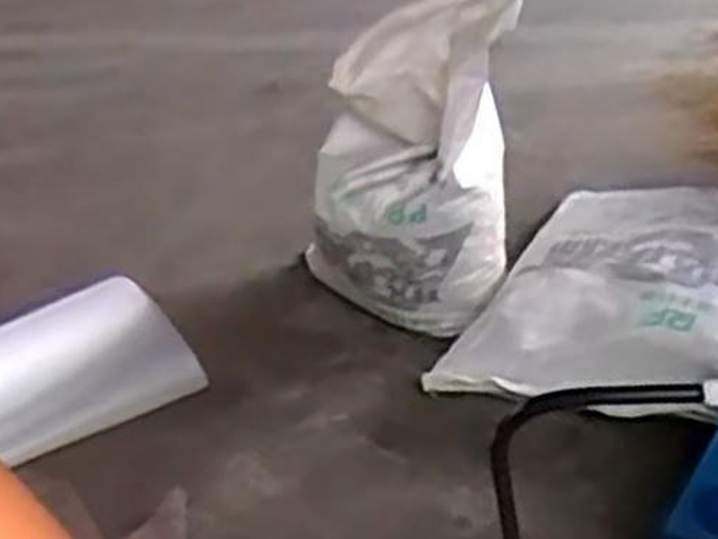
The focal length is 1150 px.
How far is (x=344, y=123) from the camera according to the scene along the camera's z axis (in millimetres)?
1955

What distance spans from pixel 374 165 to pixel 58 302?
65.3cm

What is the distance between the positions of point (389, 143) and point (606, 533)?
2.363ft

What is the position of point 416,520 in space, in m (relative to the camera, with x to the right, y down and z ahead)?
(0.084, 0.366, 1.656)

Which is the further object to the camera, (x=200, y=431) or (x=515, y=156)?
(x=515, y=156)

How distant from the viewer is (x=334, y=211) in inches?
76.10

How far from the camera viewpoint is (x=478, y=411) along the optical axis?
1.781m

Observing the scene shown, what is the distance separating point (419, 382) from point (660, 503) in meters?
0.454

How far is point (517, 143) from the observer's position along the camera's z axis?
2.518 m

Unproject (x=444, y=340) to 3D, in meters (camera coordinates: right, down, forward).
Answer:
(0.153, 0.127, 2.052)

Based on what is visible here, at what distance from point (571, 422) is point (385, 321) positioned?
455 millimetres

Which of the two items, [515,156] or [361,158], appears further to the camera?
[515,156]

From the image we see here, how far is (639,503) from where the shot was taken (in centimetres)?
162.5

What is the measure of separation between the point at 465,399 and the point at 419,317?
25.7 centimetres

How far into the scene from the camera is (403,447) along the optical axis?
180.5 centimetres

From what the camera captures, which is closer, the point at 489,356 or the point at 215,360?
the point at 489,356

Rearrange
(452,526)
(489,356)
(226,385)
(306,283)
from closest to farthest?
(452,526) → (489,356) → (226,385) → (306,283)

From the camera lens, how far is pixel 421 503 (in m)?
1.690

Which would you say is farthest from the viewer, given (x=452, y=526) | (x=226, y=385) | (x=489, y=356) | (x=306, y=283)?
(x=306, y=283)

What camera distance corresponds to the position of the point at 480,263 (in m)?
1.914

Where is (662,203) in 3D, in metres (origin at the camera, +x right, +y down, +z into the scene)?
(0.556, -0.122, 2.090)

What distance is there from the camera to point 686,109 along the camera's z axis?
205.2cm

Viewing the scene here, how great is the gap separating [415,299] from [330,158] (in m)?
0.284
